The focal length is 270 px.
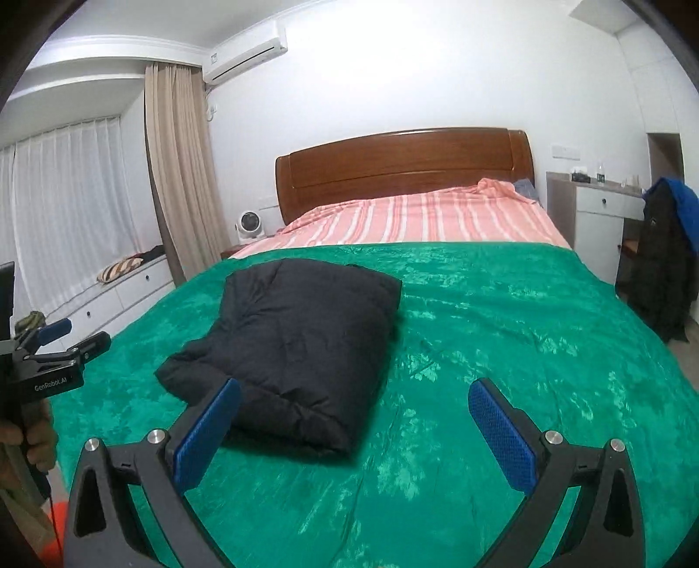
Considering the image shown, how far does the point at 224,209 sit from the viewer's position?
222.3 cm

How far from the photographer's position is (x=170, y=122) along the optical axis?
137.8 cm

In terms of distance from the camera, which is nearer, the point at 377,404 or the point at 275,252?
the point at 377,404

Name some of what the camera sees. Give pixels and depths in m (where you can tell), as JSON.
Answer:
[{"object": "blanket", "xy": [502, 350], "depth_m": 0.381}, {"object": "jacket", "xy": [301, 341]}]

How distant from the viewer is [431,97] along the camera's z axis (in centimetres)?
139.4

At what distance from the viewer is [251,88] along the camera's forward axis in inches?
63.63

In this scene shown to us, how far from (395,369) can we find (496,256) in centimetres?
58.1

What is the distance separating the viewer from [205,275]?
111.5 centimetres

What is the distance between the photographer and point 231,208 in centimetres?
220.1

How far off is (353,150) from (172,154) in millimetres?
1426

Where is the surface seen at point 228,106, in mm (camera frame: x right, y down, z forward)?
(-1124, -1750, 1727)

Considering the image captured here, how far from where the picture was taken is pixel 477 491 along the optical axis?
0.658 feet

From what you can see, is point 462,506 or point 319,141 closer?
point 462,506

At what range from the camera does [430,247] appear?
0.939m

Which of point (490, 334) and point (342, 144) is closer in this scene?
point (490, 334)

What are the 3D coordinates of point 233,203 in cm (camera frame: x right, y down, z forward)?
(-110.8, -90.6, 217.4)

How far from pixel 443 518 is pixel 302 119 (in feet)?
7.427

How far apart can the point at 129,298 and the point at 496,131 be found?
2871 mm
